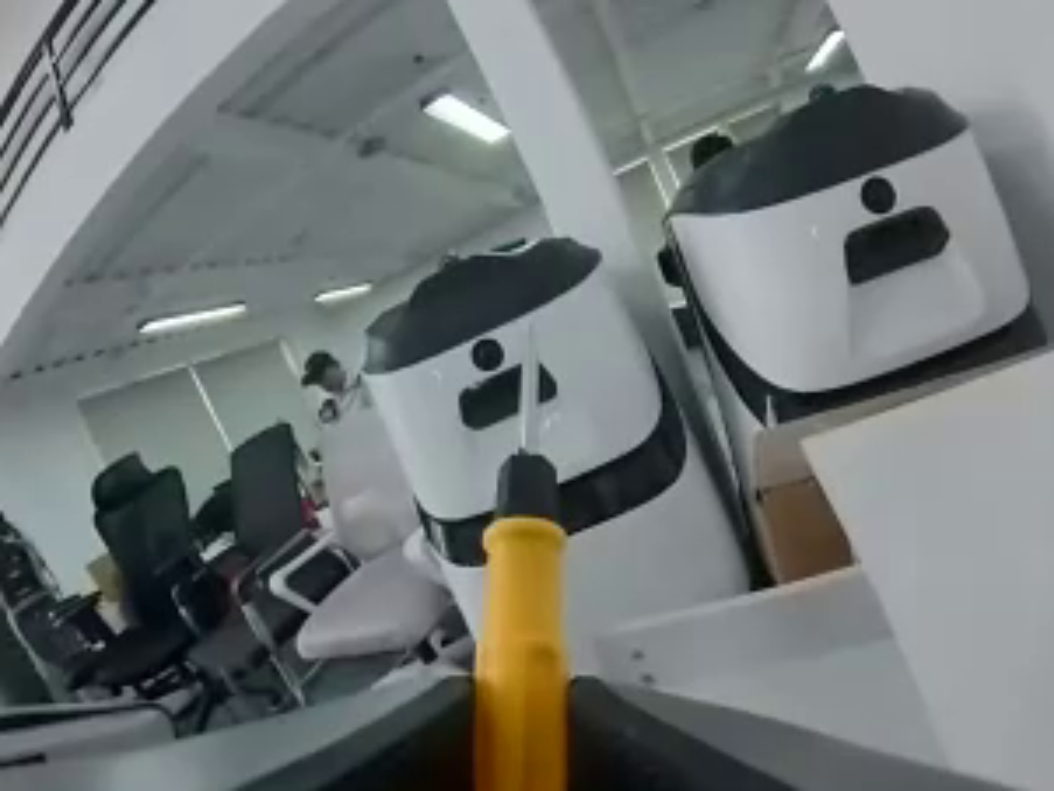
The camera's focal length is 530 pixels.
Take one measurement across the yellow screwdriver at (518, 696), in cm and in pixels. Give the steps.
True size ≈ 2.0 cm
Endpoints: (474, 696), (569, 696)
Size in pixels = 569 - 474 = 95 px
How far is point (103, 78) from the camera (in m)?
2.02
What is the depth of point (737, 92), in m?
4.37
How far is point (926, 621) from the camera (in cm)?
20.4
